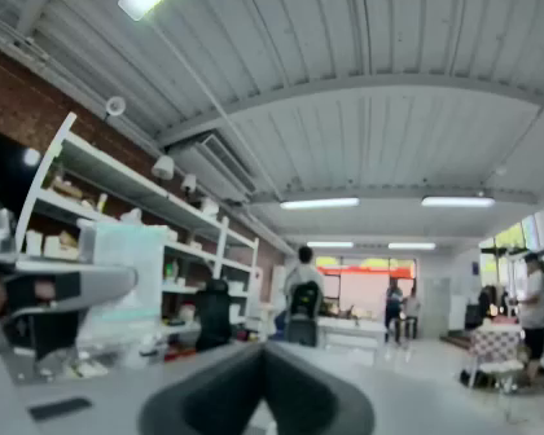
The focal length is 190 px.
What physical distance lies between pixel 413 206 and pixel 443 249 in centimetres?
363.0

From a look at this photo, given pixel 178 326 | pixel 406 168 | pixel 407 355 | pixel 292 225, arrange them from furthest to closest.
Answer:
pixel 292 225, pixel 407 355, pixel 406 168, pixel 178 326

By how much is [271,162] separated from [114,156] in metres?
2.070

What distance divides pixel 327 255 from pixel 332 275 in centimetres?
71.1

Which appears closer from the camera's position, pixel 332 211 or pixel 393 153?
pixel 393 153

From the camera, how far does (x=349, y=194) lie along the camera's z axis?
3231 millimetres

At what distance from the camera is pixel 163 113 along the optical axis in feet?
6.907

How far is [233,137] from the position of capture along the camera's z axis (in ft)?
8.261

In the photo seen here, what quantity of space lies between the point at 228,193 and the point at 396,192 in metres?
2.795

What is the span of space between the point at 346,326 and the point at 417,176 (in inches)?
96.91

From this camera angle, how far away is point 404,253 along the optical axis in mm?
5704

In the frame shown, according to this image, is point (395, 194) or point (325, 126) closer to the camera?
point (325, 126)

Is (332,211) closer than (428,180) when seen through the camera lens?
No

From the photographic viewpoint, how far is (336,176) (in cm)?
307.1

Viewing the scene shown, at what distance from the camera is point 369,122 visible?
6.604 ft

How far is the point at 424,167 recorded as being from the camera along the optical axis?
2.443 metres

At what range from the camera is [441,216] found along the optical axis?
11.235 feet

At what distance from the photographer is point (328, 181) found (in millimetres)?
3221

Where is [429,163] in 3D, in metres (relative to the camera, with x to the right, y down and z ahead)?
(2.200, -0.822, 2.340)

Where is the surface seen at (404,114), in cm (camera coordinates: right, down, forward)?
(140.6, -114.0, 179.4)

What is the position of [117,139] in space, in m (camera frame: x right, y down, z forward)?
(-1.759, -0.970, 1.854)

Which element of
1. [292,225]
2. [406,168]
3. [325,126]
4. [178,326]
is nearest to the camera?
[178,326]

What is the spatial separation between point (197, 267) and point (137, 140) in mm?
1945
